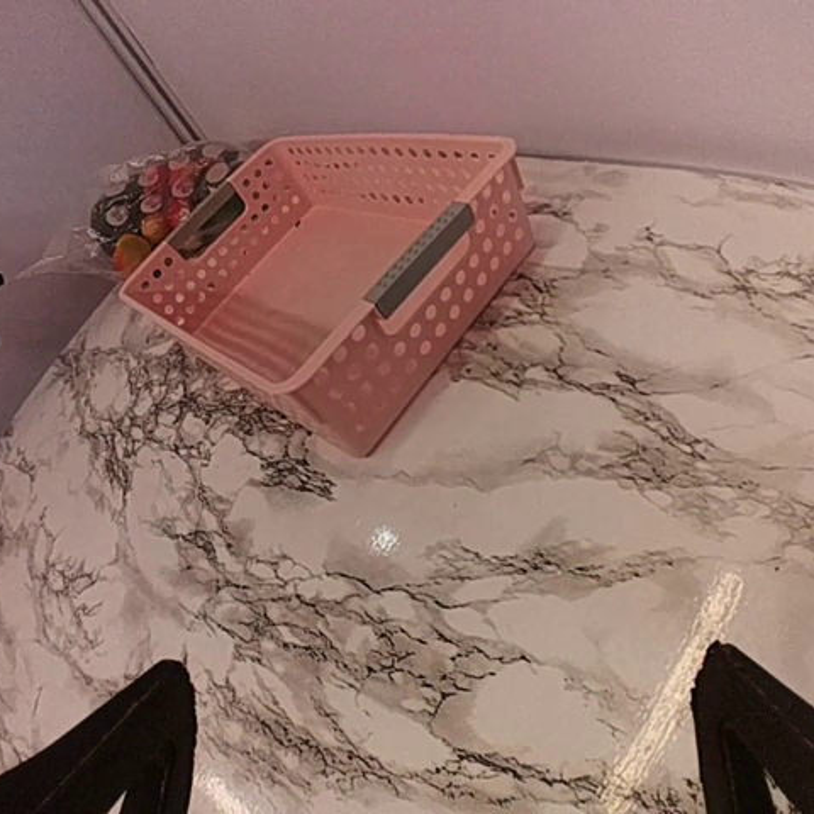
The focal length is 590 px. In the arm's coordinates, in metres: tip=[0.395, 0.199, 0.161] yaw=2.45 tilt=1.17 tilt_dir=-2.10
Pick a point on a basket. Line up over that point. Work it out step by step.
Basket: pixel (338, 267)
Spot straight below the gripper: (579, 750)
Error right in the image: about -0.142 m
Error up in the image: about 0.364 m
Image right, in the arm's axes = (cos(yaw), sin(yaw)) = (cos(2.45), sin(2.45)) = (-0.770, 0.638)
Image up, in the arm's axes = (-sin(yaw), cos(yaw)) = (-0.638, -0.770)
Move = error right * image right + error up * image up = -0.142 * (-0.770, 0.638) + 0.364 * (-0.638, -0.770) = (-0.123, -0.371) m
New position = tip + move = (0.395, 0.199) + (-0.123, -0.371) = (0.272, -0.172) m
Distance to move = sqrt((-0.123)^2 + (-0.371)^2) = 0.391 m
Lined up before moving (within 0.02 m)? 0.391 >= 0.02, so no
